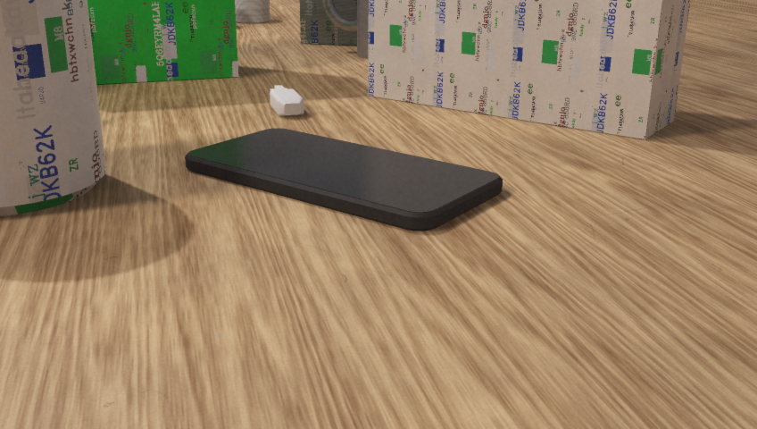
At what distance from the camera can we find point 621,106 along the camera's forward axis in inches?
18.94

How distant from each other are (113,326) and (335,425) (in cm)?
9.0

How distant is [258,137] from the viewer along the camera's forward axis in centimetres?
44.8

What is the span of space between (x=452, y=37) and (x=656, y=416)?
1.171 ft

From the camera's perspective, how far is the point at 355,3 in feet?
2.571

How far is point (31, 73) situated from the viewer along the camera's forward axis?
339 millimetres

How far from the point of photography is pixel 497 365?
0.242m

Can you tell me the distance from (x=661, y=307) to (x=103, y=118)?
0.372 meters

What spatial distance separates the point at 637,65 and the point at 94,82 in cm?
29.2

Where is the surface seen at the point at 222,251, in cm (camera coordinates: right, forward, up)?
(-6.0, 32.1, -1.4)

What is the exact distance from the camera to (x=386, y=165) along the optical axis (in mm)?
400

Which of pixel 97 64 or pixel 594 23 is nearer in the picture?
pixel 594 23

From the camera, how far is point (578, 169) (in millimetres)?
425

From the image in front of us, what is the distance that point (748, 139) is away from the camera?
482mm

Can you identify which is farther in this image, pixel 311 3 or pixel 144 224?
pixel 311 3

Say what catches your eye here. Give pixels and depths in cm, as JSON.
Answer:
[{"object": "plug", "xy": [286, 102], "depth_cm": 52.0}]

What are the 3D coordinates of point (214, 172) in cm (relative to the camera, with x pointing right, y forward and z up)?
(-8.0, 40.4, 2.0)

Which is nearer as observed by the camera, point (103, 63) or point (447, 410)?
point (447, 410)
